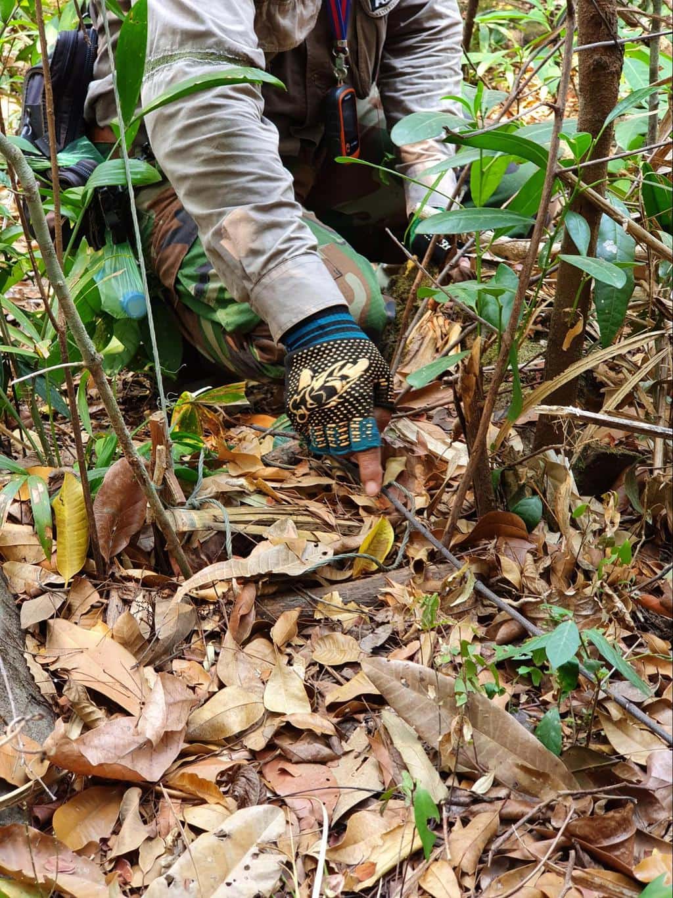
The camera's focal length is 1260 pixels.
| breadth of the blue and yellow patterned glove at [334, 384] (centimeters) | 10.7 |
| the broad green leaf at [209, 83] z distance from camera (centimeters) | 102.6 |
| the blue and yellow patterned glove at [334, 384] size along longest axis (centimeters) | 18.8 |
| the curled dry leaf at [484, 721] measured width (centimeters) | 5.3 |
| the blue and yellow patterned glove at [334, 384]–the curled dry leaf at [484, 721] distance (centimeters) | 42.9 |
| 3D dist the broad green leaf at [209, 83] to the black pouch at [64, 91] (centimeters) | 58.2 |
